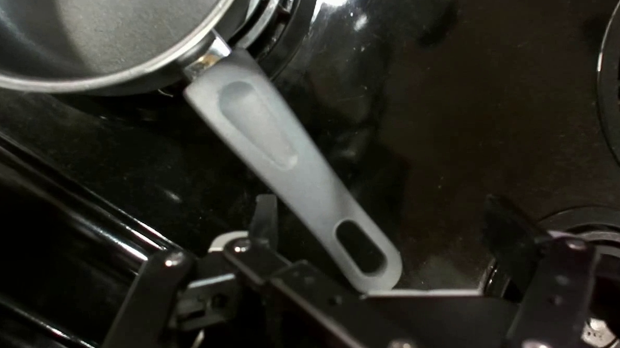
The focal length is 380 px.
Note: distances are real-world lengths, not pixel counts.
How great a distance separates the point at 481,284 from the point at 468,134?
0.128m

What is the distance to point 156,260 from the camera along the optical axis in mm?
106

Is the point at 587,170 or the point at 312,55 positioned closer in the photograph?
the point at 312,55

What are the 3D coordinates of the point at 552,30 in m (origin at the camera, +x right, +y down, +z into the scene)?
(0.194, -0.115, 0.307)

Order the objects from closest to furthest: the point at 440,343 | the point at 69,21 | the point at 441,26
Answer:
the point at 440,343 < the point at 69,21 < the point at 441,26

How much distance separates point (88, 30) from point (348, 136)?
0.625ft

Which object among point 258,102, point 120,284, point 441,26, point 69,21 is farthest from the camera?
point 441,26

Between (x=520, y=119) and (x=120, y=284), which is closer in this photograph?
(x=120, y=284)

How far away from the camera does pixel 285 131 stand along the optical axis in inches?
7.75

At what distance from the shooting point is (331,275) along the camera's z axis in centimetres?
30.7

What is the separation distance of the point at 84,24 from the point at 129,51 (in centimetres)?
3.2

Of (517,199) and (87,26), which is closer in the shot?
(87,26)

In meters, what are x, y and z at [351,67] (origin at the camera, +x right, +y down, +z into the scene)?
(0.031, -0.081, 0.290)

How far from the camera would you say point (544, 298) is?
0.085 m

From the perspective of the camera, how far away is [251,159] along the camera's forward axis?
0.641 feet

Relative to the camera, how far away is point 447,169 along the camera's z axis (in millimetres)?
308

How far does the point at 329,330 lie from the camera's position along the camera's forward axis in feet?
0.252

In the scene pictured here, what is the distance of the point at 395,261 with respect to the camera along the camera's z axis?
0.213m

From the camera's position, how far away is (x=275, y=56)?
279 mm

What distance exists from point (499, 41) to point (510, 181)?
11.3 centimetres

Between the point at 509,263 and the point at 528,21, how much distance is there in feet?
0.808

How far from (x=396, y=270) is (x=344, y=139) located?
117 millimetres

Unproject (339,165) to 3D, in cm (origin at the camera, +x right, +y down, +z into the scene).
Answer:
(2.3, -0.7, 29.7)
